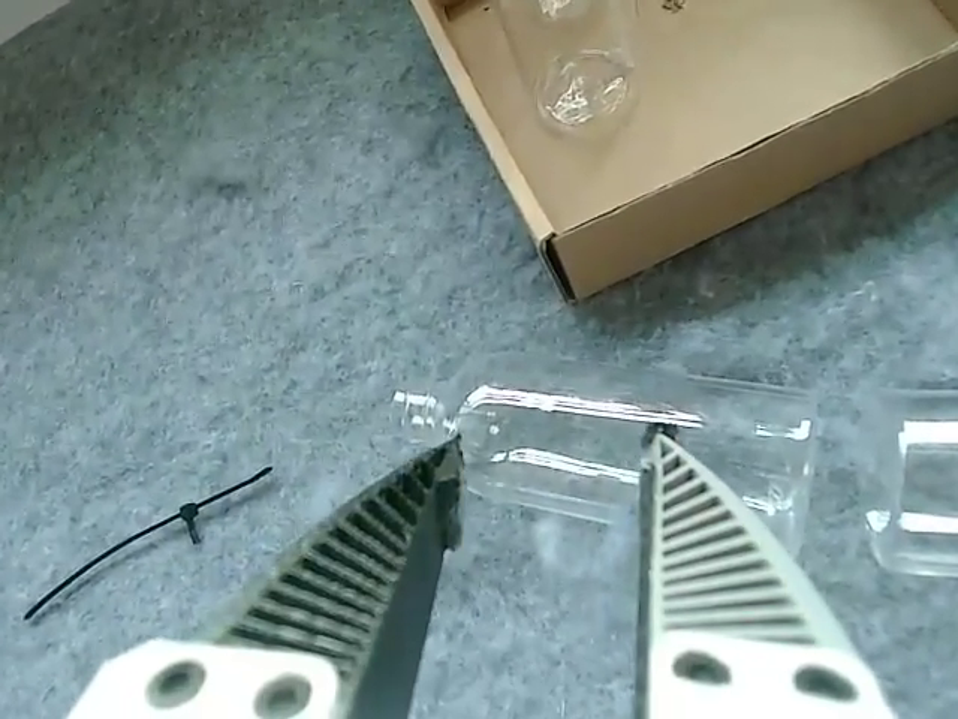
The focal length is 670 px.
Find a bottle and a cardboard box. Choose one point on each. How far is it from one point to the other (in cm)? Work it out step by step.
Bottle: at (554, 430), depth: about 20.6 cm
Cardboard box: at (770, 96), depth: about 22.0 cm
Offset across the image: about 12.8 cm
Depth offset = 22.0 - 20.6 = 1.4 cm
Straight-line distance = sqrt(offset across the image^2 + depth offset^2) = sqrt(12.8^2 + 1.4^2) = 12.9 cm
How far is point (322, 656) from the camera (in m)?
0.081
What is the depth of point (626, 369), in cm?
20.6
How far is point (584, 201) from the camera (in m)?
0.229
